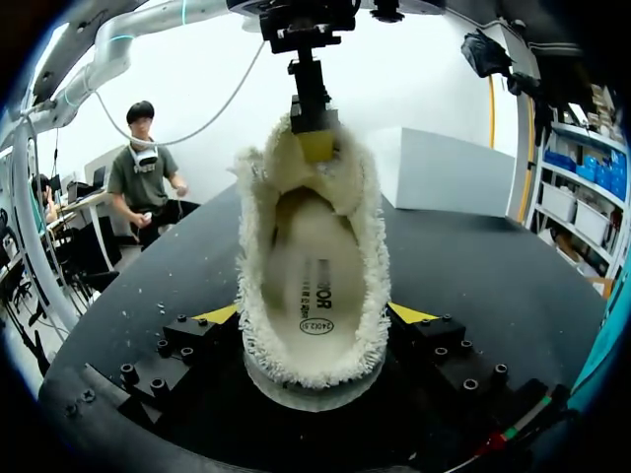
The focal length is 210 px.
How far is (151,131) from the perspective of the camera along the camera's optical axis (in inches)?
48.33

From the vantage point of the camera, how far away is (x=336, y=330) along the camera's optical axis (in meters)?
0.095

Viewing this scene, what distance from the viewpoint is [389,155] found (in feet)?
1.197

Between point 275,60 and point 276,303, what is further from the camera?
point 275,60

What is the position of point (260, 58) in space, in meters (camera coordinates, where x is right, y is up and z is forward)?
(-0.420, 1.322, 1.116)

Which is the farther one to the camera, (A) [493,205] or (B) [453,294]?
(A) [493,205]

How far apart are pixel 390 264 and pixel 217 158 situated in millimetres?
1648

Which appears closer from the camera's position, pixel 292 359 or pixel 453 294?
pixel 292 359

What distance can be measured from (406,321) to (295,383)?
0.180 feet

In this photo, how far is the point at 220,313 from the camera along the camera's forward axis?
0.091 meters

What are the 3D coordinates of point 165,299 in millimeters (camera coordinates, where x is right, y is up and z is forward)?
(-127, -55, 135)

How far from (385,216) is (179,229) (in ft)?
1.032

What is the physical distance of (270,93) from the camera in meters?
1.256

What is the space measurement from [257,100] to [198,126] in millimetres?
512

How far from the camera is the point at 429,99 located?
1.221 metres

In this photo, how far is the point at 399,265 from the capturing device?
0.613 feet

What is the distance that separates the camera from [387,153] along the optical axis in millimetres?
380
